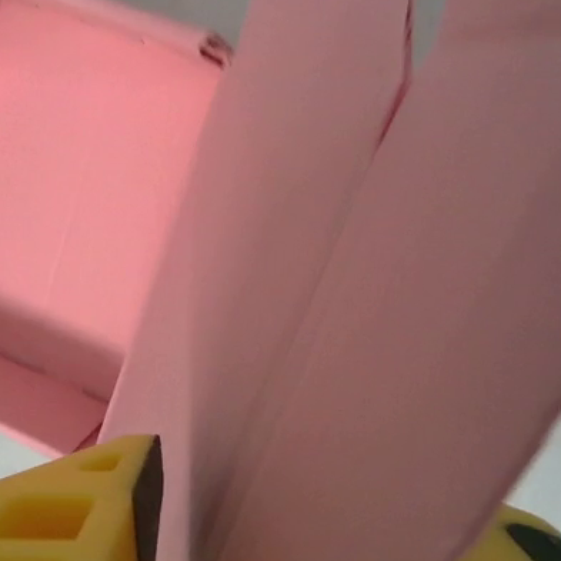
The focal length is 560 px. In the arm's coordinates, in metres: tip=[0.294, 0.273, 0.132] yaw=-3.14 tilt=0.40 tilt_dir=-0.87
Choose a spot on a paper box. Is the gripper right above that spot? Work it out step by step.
Paper box: pixel (47, 104)
Going straight down, the gripper lands at: (306, 304)
Offset right in the image ≈ -0.102 m
Offset up in the image ≈ 0.073 m
Image right, in the arm's axes = (cos(yaw), sin(yaw)) = (cos(-3.14), sin(-3.14)) = (-1.000, -0.002)
Image up, in the arm's axes = (-sin(yaw), cos(yaw)) = (0.002, -1.000)
Move = offset right × image right + offset up × image up = -0.102 × (-1.000, -0.002) + 0.073 × (0.002, -1.000) = (0.102, -0.073) m
New position = tip + move = (0.294, 0.273) + (0.102, -0.073) = (0.396, 0.200) m
Length of the move = √(0.102² + (-0.073)²) = 0.125 m
Lined up (within 0.02 m)? 0.125 ≥ 0.02, so no
